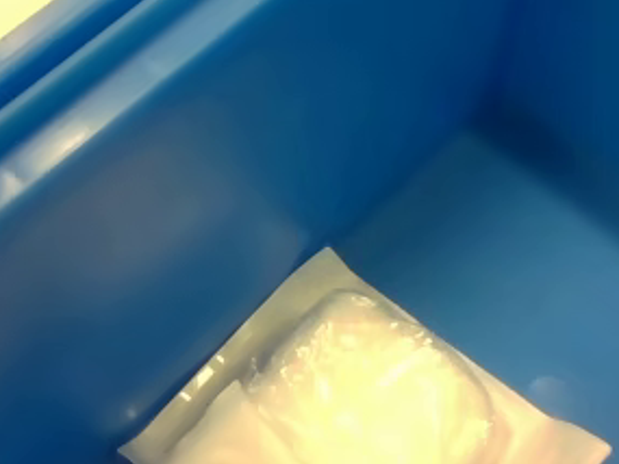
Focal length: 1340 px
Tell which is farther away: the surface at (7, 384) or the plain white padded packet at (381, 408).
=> the plain white padded packet at (381, 408)
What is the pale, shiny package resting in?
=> A blue bin.
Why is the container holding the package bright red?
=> It isn't red; it's blue.
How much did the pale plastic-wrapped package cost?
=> Can't tell from the photo.
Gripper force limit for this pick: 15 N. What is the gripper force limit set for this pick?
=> The gripper force limit is 15 N.
